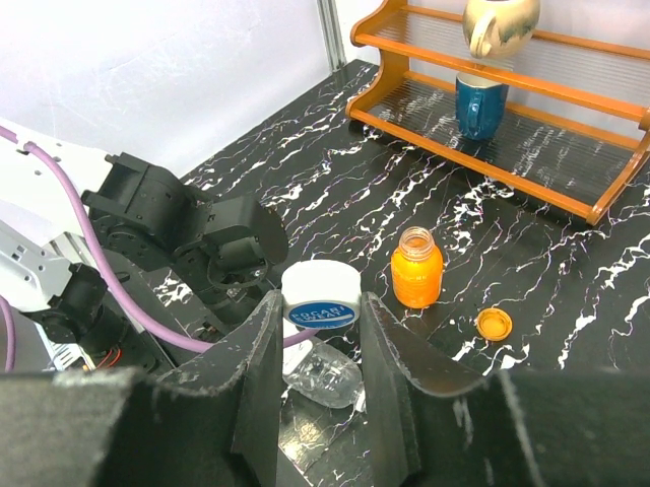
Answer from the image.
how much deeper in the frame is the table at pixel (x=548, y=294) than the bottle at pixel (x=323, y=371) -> 3.0 inches
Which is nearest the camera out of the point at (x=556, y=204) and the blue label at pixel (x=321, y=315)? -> The blue label at pixel (x=321, y=315)
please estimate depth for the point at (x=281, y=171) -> 30.2 inches
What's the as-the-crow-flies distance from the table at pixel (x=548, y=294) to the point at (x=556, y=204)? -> 5.9 inches
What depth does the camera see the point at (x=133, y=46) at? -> 27.5 inches
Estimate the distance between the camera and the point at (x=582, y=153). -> 25.7 inches
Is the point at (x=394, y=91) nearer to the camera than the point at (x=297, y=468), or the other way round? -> The point at (x=297, y=468)
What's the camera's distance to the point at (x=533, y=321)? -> 19.5 inches
